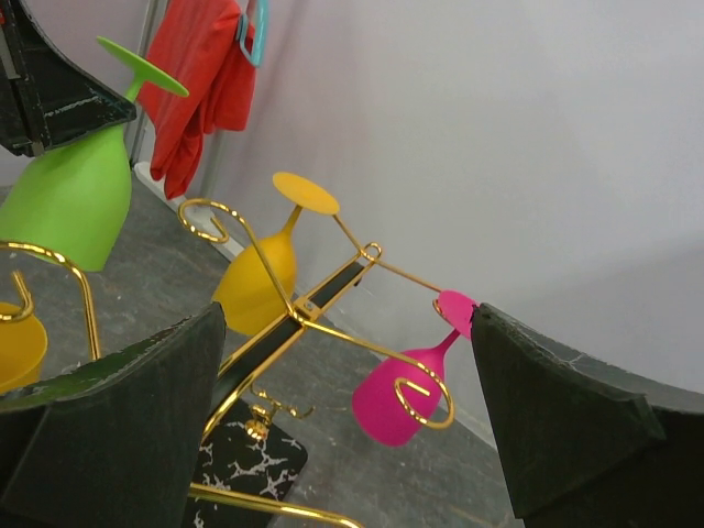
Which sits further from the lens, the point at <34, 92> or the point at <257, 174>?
The point at <257, 174>.
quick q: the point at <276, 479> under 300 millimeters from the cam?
No.
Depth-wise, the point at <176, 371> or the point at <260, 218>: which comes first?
The point at <176, 371>.
